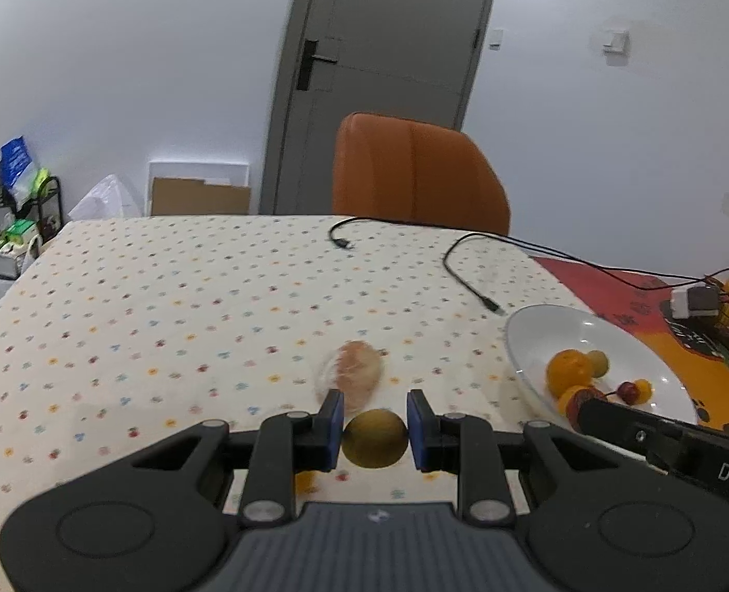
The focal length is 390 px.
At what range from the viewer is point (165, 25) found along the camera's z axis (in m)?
1.135

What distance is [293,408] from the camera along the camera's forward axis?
0.798ft

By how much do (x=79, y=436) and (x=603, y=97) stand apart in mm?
1366

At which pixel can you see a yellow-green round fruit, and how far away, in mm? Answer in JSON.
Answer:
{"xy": [375, 438], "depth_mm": 121}

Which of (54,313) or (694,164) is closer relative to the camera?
(54,313)

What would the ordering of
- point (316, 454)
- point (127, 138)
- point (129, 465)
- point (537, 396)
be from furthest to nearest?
point (127, 138) → point (537, 396) → point (316, 454) → point (129, 465)

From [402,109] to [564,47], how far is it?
79.4 centimetres

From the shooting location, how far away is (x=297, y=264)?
0.415m

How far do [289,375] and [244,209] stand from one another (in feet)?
4.844

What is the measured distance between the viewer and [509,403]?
281mm

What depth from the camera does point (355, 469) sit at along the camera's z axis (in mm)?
211

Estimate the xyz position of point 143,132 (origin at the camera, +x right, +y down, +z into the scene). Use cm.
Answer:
(-95.4, -70.7, 135.6)

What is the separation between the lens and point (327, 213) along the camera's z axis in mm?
1784

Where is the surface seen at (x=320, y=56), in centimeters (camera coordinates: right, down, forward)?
(-19.4, -101.4, 139.9)

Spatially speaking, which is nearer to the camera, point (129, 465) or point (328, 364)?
point (129, 465)

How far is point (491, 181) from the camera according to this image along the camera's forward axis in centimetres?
81.1

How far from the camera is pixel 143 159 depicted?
141.5 centimetres

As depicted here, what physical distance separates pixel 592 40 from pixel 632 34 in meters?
0.179
